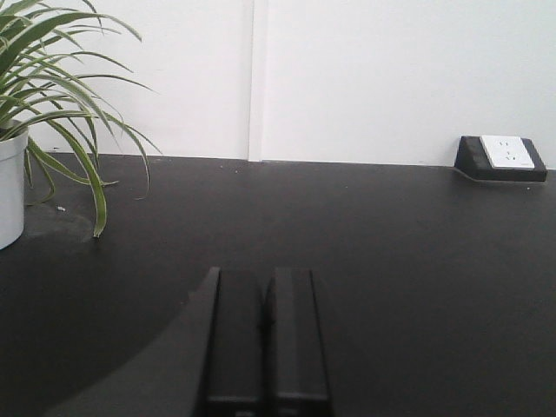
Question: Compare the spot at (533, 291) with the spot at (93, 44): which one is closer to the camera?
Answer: The spot at (533, 291) sits closer.

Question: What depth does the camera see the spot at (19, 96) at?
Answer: Around 46.4 cm.

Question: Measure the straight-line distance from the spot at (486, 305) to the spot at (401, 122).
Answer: It comes to 51.4 cm.

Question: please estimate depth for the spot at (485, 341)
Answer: About 39.4 cm.

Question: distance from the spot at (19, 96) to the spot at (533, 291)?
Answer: About 59.7 cm, straight-line.

